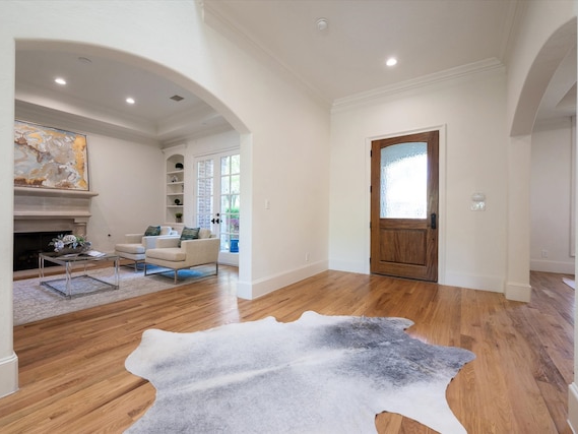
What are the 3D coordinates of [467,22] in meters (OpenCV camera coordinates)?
(1.97, -2.13, 2.90)

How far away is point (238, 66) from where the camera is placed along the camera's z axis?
3.15 metres

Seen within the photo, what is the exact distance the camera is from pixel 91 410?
54.9 inches

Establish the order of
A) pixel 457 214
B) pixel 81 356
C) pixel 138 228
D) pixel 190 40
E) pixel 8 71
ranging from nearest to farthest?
pixel 8 71, pixel 81 356, pixel 190 40, pixel 457 214, pixel 138 228

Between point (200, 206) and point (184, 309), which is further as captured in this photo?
point (200, 206)

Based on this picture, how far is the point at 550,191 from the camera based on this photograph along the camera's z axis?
4932 mm

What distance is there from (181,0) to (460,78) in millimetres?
3826

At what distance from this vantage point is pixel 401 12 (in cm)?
276

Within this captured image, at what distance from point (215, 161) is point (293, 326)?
4987 millimetres

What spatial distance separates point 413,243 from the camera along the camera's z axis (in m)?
4.28

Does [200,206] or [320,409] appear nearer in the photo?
[320,409]

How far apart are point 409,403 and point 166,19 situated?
3.44m

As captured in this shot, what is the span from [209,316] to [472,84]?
4707 mm

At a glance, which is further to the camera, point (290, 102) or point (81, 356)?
point (290, 102)

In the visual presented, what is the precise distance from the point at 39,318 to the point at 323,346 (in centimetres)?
286

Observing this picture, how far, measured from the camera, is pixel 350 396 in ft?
4.85

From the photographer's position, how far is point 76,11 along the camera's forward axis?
1.80 m

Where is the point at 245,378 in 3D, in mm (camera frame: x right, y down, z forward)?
(-274, 1011, 1643)

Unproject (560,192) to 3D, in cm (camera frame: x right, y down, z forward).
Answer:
(497, -45, 485)

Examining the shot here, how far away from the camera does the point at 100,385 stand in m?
1.60

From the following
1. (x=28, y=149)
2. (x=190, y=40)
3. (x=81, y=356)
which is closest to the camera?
(x=81, y=356)

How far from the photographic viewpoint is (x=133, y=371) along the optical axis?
174 cm

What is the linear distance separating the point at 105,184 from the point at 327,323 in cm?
640
